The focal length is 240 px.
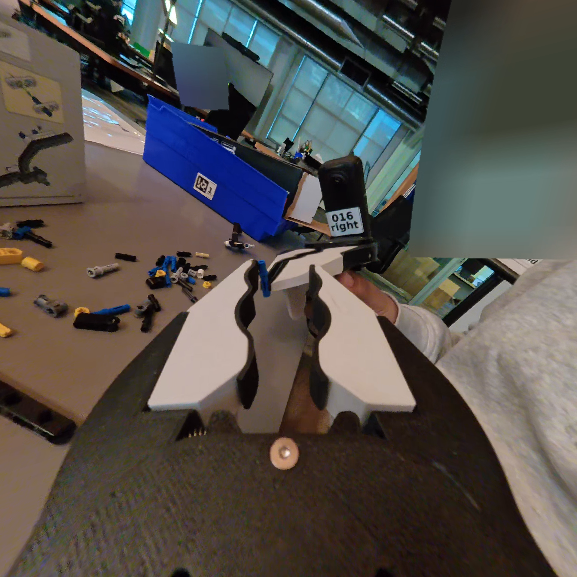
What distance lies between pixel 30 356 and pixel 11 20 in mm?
225

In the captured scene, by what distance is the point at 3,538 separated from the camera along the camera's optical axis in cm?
8.5

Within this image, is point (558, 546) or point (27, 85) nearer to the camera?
point (558, 546)

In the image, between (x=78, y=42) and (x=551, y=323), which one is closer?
(x=551, y=323)

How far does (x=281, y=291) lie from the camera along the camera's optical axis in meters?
0.34

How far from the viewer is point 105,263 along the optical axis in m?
0.21

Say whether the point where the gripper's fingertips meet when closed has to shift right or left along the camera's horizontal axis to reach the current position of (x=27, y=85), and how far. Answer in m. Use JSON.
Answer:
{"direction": "left", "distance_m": 0.195}

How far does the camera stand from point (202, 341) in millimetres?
82

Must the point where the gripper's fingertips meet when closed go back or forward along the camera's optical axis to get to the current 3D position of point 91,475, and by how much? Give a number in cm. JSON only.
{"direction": "back", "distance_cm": 10.3}

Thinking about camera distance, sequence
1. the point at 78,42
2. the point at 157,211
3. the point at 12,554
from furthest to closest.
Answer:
the point at 78,42
the point at 157,211
the point at 12,554

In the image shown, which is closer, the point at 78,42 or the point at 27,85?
the point at 27,85

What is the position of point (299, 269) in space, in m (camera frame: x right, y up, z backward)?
(0.007, 0.013, -0.164)

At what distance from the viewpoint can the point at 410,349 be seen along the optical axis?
7.9 centimetres

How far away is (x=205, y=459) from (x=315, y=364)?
0.04m

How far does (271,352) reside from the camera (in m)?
0.23

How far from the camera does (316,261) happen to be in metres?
0.17

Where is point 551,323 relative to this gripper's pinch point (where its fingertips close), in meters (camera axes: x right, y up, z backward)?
(0.203, -0.041, -0.035)

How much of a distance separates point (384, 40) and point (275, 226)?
5.14m

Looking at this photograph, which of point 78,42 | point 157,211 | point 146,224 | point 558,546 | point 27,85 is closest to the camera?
point 558,546

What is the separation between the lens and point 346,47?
413.6 centimetres

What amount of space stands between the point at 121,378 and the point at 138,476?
32 mm

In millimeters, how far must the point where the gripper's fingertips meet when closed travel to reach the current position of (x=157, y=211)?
262

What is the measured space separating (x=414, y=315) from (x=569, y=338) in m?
0.13

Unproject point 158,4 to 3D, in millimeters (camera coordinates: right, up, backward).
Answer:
(-2538, 5535, -4716)

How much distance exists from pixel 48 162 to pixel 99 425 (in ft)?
0.87

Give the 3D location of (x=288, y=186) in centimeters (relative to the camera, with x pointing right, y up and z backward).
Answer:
(0.1, 18.5, -43.8)

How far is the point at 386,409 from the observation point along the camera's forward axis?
6.3 centimetres
